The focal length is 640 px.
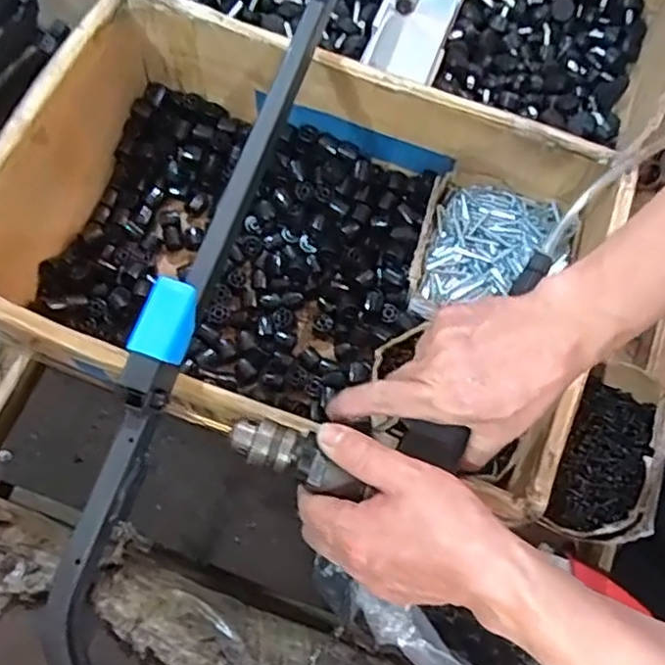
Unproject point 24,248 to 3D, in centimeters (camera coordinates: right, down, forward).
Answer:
(-29.1, -7.9, 61.8)

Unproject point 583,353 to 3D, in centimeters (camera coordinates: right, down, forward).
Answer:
(15.9, 1.3, 40.2)

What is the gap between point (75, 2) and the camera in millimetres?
1761

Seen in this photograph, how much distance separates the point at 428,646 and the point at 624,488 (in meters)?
0.29

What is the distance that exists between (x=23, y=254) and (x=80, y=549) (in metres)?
0.33

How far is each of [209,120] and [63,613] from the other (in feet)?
1.75

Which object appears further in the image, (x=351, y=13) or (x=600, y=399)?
(x=351, y=13)

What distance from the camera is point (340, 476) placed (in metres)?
0.43

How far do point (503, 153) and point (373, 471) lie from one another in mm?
366

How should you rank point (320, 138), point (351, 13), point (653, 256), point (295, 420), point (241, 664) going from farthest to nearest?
point (351, 13), point (320, 138), point (295, 420), point (241, 664), point (653, 256)

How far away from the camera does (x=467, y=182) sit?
2.249 ft

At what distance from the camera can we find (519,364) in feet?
1.33

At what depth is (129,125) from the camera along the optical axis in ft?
2.38

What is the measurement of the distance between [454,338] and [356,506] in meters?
0.13

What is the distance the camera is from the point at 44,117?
22.99 inches

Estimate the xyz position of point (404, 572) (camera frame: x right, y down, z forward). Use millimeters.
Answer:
(44, 145, 382)

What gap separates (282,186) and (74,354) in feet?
1.01

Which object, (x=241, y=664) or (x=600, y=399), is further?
(x=600, y=399)

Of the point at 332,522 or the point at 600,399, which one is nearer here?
the point at 332,522

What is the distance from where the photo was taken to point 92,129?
2.126 ft

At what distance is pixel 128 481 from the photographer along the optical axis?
42.9 centimetres

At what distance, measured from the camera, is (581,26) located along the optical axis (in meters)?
0.80

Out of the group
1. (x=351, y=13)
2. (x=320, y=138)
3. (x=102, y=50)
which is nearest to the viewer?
(x=102, y=50)
